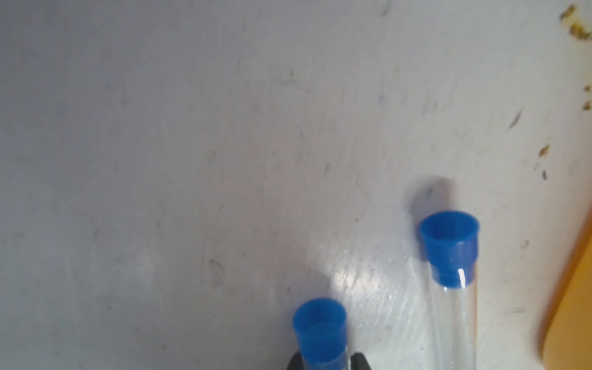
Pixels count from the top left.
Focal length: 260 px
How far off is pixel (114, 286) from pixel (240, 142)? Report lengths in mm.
approx. 51 mm

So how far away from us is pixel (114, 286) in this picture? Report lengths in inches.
approx. 2.9 in

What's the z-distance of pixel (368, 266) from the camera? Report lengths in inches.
approx. 3.4 in

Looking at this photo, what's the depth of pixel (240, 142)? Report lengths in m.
approx. 0.070 m

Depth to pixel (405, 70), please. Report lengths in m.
approx. 0.072 m

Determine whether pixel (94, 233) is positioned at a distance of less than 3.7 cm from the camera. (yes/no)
no

